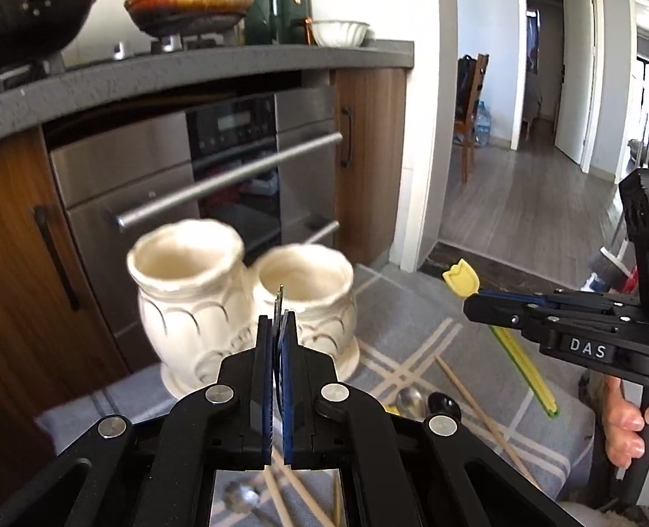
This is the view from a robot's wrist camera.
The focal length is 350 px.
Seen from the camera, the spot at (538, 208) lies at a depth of 1.90m.
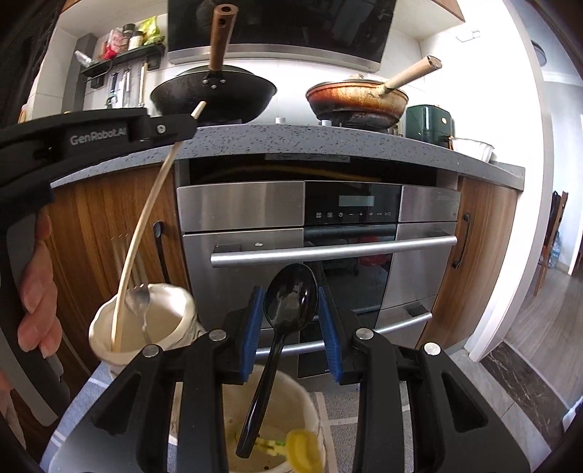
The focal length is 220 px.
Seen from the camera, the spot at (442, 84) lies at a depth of 0.71m.
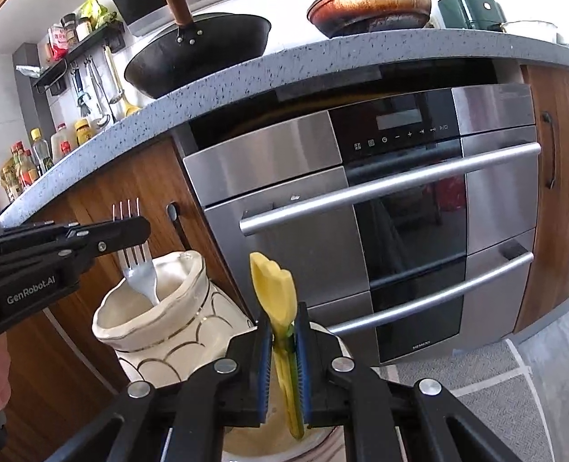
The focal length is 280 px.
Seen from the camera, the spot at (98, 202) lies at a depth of 0.36m.
